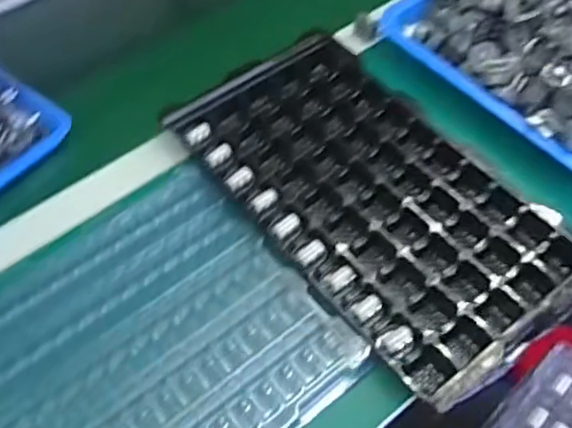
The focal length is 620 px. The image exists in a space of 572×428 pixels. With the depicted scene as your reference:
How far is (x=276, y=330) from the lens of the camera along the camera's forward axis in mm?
480

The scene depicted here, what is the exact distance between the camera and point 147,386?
1.487ft

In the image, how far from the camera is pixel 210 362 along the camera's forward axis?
0.465 m

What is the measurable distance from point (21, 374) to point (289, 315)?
0.680ft

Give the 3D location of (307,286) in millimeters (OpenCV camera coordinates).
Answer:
(16, 59, 500)

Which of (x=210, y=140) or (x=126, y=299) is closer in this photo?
(x=126, y=299)

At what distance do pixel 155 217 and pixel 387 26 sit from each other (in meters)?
0.329

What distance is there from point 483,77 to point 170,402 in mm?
420

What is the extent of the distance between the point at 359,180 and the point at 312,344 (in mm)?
175

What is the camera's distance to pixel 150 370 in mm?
460

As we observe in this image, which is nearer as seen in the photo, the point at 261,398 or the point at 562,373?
the point at 261,398

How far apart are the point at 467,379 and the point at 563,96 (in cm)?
28.4

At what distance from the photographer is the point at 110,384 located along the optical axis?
45.2 centimetres

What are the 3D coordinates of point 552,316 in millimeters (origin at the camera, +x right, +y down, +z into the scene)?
(205, 80, 490)

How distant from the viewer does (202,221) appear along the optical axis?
1.742 ft

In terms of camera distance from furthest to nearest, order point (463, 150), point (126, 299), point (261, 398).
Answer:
1. point (463, 150)
2. point (126, 299)
3. point (261, 398)

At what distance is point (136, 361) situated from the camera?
463 millimetres

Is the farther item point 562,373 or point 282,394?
point 562,373

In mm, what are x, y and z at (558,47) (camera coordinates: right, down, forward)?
(250, -153, 588)

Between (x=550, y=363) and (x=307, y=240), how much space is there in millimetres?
276

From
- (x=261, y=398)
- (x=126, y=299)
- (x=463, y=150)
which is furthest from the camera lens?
(x=463, y=150)

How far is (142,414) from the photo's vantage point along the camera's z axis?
44.1 centimetres

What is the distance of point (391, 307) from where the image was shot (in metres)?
0.483
